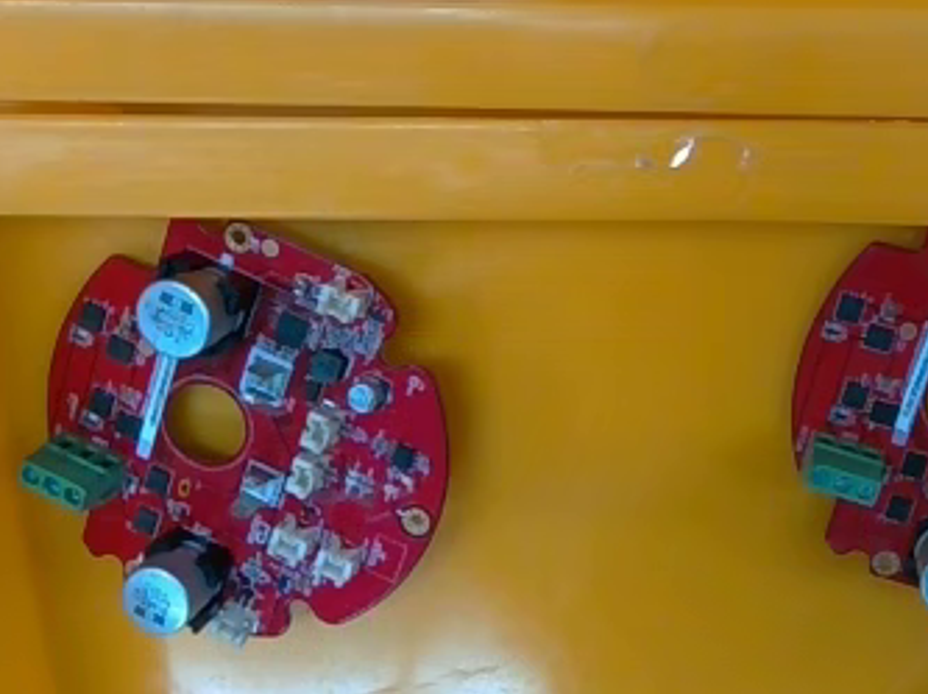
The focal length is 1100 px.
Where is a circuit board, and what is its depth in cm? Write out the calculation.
Location: (316, 503)
Endpoints: (59, 339), (436, 527)
Size in pixels = √((436 − 59)² + (527 − 339)²) = 421 px
True size ≈ 9.2 cm
Distance from the camera = focal length × true size ÷ size in pixels = 1100 × 9.2 ÷ 421 = 24.0 cm
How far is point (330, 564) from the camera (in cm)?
23.7
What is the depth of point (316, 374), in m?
0.23
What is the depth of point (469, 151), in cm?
16.1
